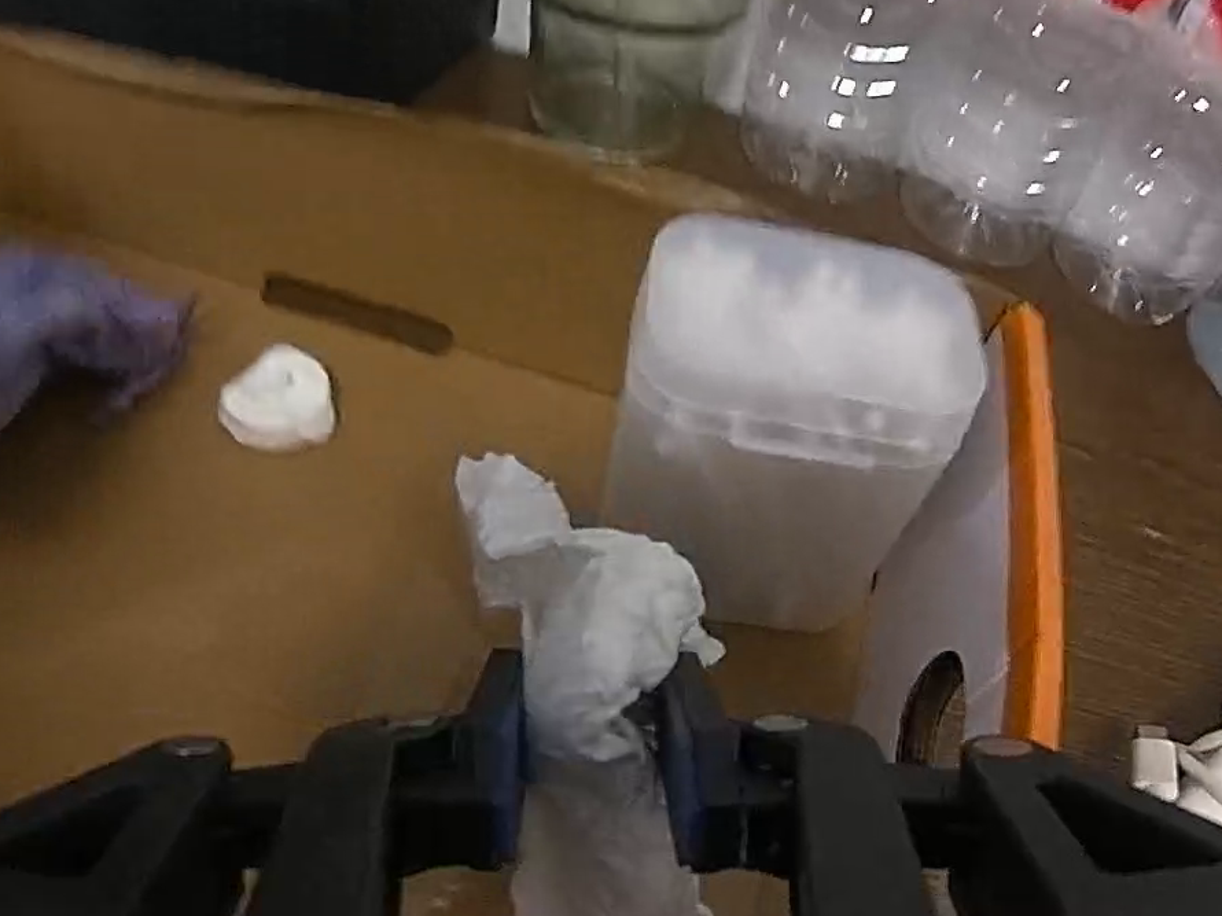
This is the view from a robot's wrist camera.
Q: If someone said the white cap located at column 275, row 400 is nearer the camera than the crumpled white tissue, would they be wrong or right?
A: wrong
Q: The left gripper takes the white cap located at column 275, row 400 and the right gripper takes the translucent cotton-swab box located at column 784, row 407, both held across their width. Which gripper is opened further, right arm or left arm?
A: right arm
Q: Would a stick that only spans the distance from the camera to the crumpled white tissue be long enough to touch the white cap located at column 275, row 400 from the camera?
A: no
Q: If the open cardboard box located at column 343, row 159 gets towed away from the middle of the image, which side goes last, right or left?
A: right
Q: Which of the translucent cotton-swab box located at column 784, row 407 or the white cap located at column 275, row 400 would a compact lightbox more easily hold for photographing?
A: the white cap
